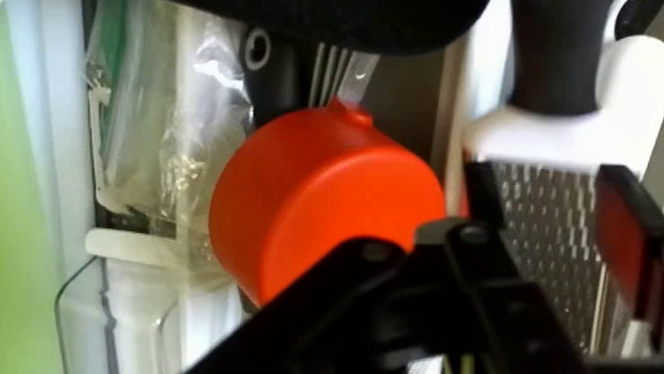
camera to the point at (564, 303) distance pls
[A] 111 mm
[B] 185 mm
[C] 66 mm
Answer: B
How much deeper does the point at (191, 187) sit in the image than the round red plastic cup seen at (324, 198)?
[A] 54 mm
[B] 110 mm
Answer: A
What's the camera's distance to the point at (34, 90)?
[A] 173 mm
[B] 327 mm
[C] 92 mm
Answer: B
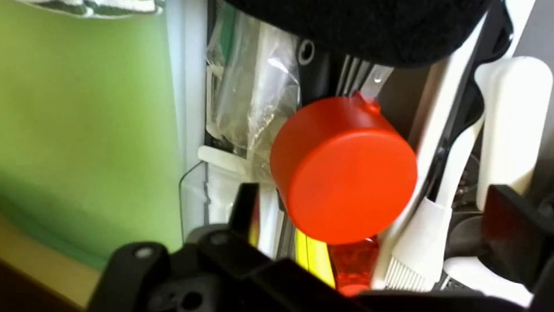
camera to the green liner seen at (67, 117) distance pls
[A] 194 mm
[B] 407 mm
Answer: B
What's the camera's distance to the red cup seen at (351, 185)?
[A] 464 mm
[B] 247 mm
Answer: B
